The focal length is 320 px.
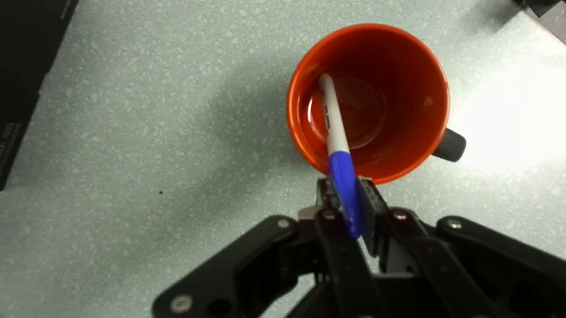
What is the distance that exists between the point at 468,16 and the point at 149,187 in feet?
0.947

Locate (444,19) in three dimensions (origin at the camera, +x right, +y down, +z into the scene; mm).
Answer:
(124, -109, 252)

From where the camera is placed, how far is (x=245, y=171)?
0.267 meters

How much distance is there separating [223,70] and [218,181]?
9.1 cm

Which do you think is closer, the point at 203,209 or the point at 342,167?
the point at 342,167

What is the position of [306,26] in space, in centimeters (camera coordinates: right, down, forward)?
(1.7, -10.5, 25.6)

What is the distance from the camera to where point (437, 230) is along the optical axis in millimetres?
119

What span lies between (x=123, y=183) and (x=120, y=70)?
93 mm

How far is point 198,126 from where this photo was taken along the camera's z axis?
0.870 feet

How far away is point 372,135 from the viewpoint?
24.4cm

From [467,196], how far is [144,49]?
286 mm

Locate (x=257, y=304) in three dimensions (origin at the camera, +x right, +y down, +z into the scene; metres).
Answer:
(-0.009, 0.046, 0.104)

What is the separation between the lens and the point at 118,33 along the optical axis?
26.2 cm

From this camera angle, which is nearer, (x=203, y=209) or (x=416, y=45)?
(x=416, y=45)

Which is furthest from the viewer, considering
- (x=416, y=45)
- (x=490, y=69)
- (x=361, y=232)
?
(x=490, y=69)

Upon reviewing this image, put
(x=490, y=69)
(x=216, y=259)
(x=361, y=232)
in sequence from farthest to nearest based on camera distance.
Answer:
(x=490, y=69)
(x=361, y=232)
(x=216, y=259)

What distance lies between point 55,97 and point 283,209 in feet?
0.688

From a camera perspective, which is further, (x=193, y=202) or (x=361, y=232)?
(x=193, y=202)

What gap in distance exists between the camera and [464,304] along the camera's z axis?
75 millimetres

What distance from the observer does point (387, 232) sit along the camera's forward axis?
0.391 ft

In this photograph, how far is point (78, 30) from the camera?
263 mm

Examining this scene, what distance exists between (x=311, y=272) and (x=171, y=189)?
0.179 m

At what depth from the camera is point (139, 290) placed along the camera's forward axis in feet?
0.910
